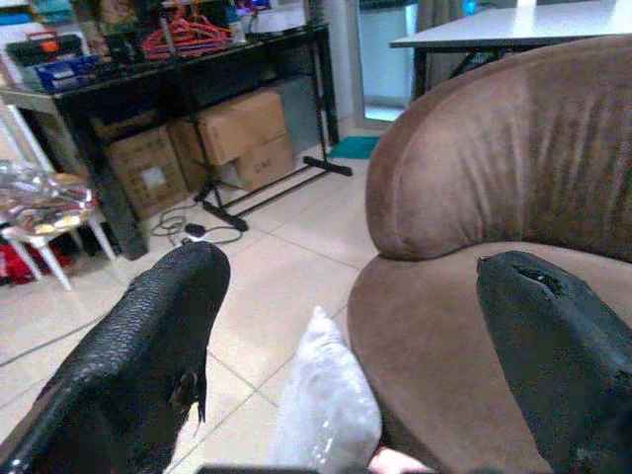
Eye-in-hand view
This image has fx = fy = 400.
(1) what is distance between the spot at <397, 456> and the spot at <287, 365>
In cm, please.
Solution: 62.1
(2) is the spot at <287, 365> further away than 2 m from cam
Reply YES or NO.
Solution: NO
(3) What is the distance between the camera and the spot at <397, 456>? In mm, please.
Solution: 541
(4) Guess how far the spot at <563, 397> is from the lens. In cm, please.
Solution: 7.0
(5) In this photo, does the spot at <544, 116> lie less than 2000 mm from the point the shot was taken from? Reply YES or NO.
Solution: YES
